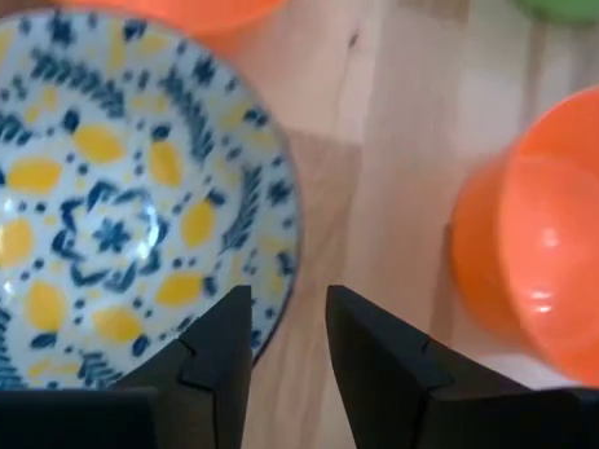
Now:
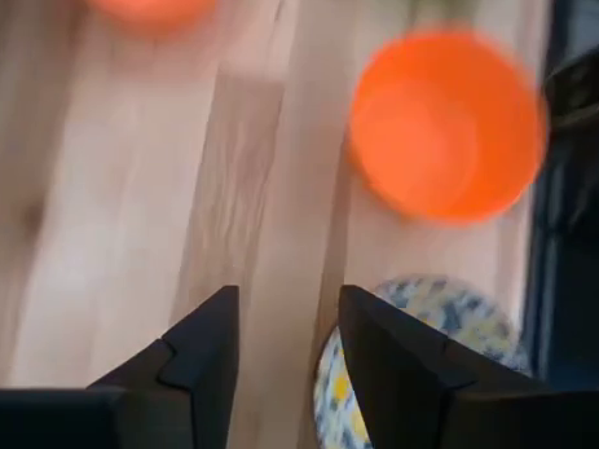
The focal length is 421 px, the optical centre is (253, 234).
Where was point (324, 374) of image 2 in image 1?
out of view
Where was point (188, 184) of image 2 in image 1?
hidden
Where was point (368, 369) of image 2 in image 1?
on the gripper
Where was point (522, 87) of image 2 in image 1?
out of view
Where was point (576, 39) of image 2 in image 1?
out of view
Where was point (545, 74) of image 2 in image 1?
out of view
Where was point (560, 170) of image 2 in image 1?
out of view
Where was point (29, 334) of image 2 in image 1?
out of view
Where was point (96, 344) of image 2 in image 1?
out of view
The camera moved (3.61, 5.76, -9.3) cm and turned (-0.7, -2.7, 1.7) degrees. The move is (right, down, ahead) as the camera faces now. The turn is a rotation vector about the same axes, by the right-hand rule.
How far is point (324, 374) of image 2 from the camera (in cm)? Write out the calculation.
Match in image 1: out of view, so can't triangulate
Depth ≈ 26.1 cm
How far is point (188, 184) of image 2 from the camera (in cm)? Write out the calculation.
Match in image 1: hidden, so can't triangulate
Depth ≈ 26.8 cm
